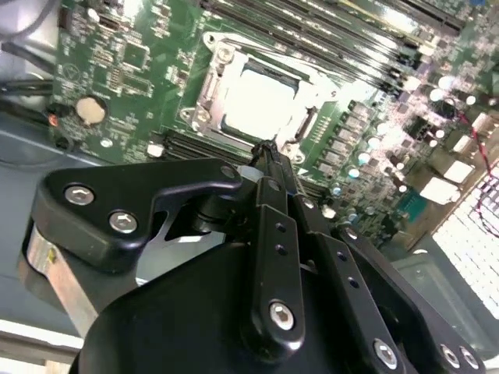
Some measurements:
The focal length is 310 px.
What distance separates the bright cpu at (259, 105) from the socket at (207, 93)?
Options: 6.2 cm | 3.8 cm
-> 3.8 cm
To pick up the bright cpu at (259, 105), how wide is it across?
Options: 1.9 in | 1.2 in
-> 1.9 in
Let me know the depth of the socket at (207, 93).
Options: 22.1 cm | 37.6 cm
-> 22.1 cm
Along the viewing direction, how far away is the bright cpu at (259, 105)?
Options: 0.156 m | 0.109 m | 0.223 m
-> 0.223 m
